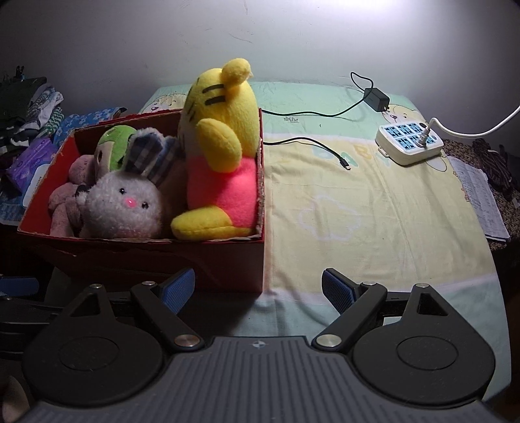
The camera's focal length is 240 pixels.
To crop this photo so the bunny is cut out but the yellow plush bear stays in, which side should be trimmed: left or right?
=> left
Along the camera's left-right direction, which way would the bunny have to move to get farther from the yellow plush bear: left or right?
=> left
